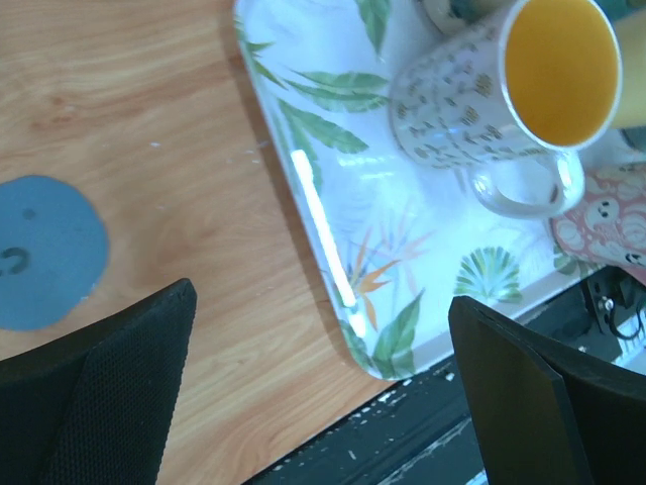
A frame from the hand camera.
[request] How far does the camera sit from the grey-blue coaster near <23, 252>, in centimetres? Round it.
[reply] 25 cm
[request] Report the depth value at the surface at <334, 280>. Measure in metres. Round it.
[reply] 0.32 m
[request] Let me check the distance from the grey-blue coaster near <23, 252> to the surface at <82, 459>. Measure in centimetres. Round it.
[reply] 22 cm
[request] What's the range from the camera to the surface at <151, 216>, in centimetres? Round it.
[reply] 28 cm
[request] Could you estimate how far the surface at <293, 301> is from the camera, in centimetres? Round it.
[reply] 32 cm
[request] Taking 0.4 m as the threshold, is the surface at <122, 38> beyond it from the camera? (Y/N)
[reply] N
